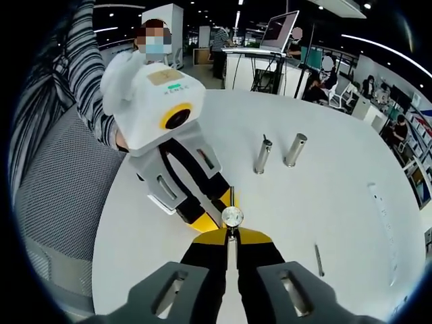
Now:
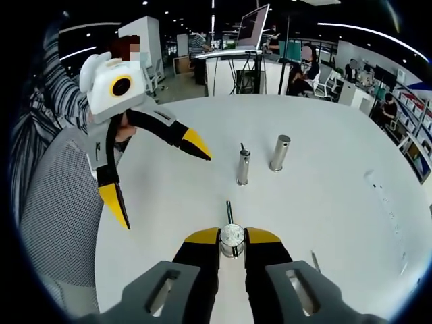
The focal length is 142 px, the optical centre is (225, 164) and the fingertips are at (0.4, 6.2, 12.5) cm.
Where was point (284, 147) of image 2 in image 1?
[300, 145]
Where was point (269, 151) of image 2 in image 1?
[284, 147]
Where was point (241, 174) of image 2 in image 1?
[259, 163]
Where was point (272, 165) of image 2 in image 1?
[286, 160]
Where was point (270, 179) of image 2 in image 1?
[283, 173]
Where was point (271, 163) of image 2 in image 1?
[286, 158]
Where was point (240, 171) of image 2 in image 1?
[259, 160]
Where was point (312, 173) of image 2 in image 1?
[321, 174]
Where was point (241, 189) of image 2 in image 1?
[256, 177]
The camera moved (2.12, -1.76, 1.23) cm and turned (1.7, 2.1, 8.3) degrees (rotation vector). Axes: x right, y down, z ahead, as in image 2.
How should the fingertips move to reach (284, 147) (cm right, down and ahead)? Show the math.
Match in image 1: (300, 145)
Lens distortion: too large to triangulate
Depth ≈ 19.9 cm
Right of the camera ≈ 8.9 cm
Down from the camera ≈ -2.5 cm
Offset = (right, down, depth) - fingertips = (8.9, -2.5, 19.9) - (0.4, 6.2, 12.5) = (8.5, -8.7, 7.4) cm
Between the fingers? no
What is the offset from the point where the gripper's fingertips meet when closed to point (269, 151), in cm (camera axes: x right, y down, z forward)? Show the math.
Match in image 1: (284, 147)
Lens distortion: small
Without the rotation = (284, 147) rotated by (-1.7, -2.1, -8.3) degrees = (275, 144)
Shift in y = 144 - 151 = -7 px, too small to triangulate
Depth ≈ 27.2 cm
Right of the camera ≈ 8.8 cm
Down from the camera ≈ -2.6 cm
Offset = (right, down, depth) - fingertips = (8.8, -2.6, 27.2) - (0.4, 6.2, 12.5) = (8.4, -8.8, 14.7) cm
Between the fingers? no
